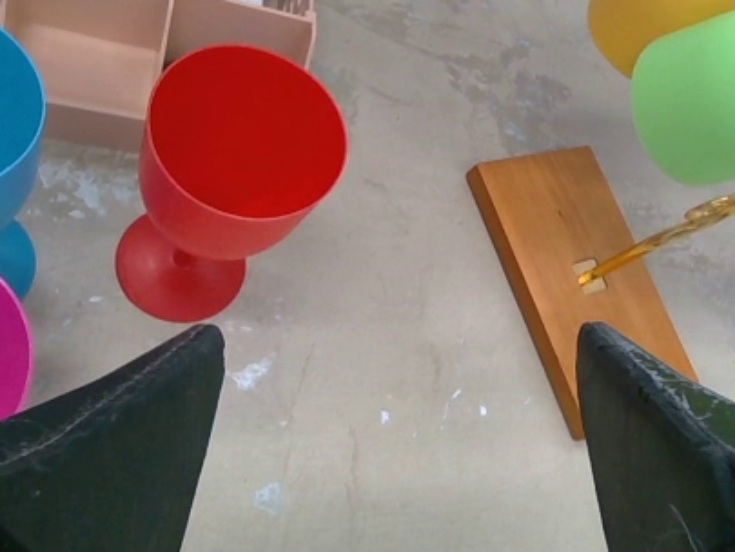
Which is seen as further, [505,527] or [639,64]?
[505,527]

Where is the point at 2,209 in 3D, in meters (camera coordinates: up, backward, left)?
(0.025, -0.272, 0.134)

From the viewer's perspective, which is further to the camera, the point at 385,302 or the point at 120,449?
the point at 385,302

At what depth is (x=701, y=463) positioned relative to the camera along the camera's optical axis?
0.260ft

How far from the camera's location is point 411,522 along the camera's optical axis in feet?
1.43

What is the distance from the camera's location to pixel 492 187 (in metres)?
0.52

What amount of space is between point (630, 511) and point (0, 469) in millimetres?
85

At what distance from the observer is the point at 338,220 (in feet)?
1.59

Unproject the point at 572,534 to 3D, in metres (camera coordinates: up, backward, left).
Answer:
(-0.171, -0.469, -0.136)

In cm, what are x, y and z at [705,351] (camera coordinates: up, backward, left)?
(-6.3, -57.0, -28.2)

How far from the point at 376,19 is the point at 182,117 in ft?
0.96

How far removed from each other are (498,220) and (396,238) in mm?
79

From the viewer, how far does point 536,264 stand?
1.673 feet

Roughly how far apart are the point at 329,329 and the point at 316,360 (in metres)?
0.02

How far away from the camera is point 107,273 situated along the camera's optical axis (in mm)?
420

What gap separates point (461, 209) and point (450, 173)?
31 mm

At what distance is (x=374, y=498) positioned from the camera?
1.416 feet

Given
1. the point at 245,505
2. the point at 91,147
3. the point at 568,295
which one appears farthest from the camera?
the point at 568,295

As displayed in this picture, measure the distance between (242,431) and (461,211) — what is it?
0.737 feet

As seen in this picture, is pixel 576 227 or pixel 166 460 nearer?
pixel 166 460

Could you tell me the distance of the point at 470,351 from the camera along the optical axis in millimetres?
488

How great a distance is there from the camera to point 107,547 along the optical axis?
100 millimetres

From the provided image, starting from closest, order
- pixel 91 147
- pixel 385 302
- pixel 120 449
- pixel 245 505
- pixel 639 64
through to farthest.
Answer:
pixel 120 449, pixel 639 64, pixel 245 505, pixel 91 147, pixel 385 302
